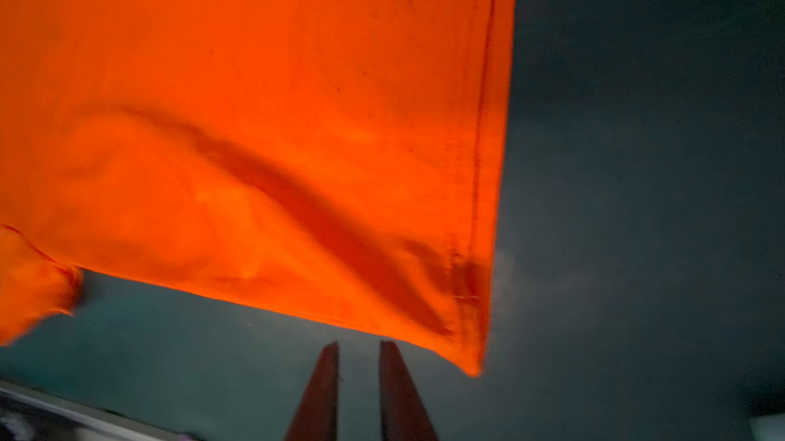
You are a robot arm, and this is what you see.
The gripper's vertical error to the cloth at (206, 99), expressed in its own frame, is 35 mm up.
I need to move sideways to line up with the cloth at (206, 99), and the move is 97 mm to the left.
The range from the camera to the cloth at (206, 99) is 218 mm.
